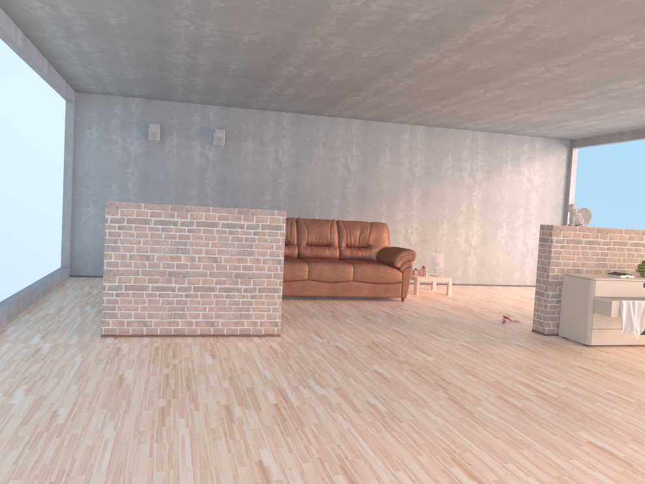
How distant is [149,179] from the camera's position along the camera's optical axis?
315 inches

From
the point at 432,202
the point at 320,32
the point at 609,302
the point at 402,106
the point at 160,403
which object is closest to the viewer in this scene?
the point at 160,403

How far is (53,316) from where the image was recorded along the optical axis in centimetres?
518

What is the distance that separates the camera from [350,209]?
345 inches

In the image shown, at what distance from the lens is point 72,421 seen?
2787 millimetres

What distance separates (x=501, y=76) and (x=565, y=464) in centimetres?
406

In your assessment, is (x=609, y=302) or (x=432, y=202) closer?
(x=609, y=302)

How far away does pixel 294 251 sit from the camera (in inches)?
292

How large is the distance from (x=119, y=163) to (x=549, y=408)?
6.44m

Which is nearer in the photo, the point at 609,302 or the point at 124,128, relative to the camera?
the point at 609,302

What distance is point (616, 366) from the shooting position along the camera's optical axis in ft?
14.7

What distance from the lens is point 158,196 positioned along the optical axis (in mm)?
8048

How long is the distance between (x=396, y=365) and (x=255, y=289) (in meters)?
1.36

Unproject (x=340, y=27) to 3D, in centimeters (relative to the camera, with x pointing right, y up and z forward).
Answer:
(14, 163, 438)

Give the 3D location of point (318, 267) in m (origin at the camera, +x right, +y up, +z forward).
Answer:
(-0.05, -0.30, 6.88)

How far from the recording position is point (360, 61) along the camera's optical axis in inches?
211

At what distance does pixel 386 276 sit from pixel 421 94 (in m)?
2.19

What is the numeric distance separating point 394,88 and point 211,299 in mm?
3239

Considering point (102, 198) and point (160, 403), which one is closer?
point (160, 403)

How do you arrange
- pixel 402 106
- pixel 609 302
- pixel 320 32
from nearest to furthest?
1. pixel 320 32
2. pixel 609 302
3. pixel 402 106

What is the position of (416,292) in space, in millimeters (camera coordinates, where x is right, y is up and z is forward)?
(1283, -690, 7898)

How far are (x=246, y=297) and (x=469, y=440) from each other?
7.98 ft

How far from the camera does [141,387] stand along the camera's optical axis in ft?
11.0
